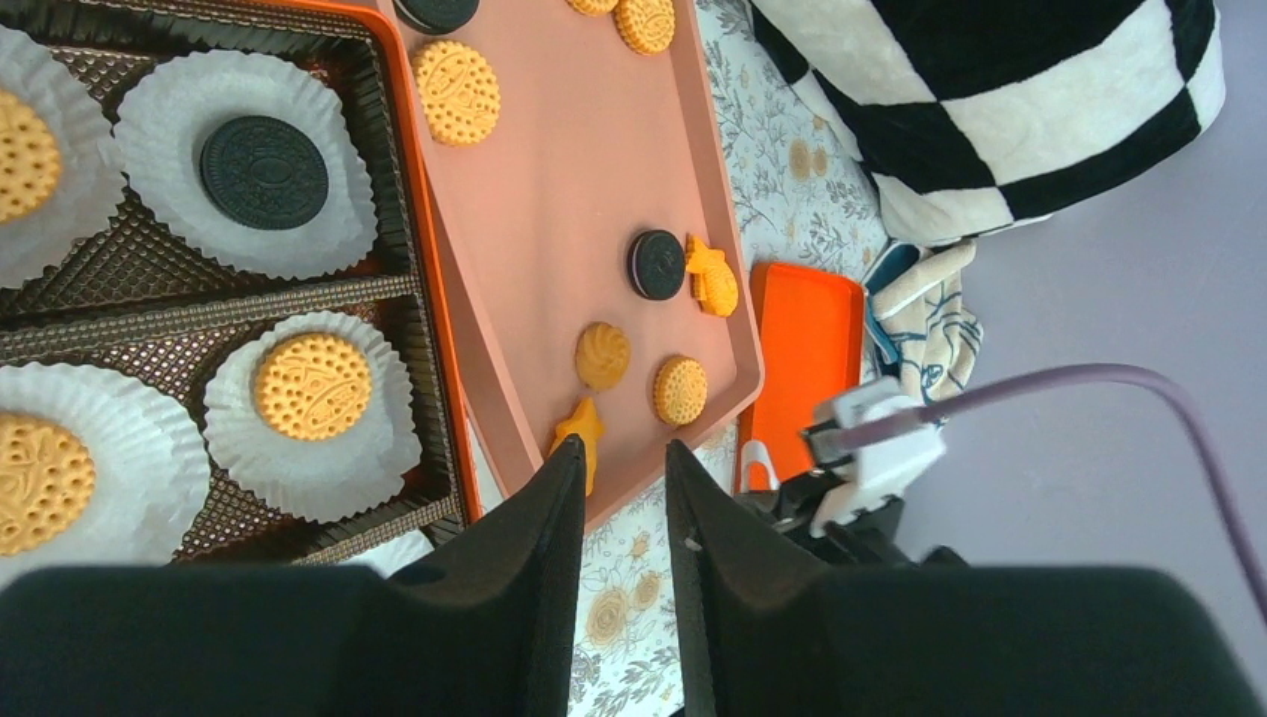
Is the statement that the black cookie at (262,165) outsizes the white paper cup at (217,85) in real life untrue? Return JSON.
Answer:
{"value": "yes"}
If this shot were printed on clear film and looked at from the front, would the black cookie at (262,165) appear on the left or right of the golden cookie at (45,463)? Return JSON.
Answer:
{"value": "right"}
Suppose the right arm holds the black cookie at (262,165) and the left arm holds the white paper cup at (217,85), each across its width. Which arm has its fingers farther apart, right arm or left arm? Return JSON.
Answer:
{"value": "left arm"}
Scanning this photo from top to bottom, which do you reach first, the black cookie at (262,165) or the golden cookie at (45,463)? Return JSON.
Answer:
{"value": "the black cookie"}
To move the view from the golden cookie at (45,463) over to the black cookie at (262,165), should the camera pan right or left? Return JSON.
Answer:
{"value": "right"}
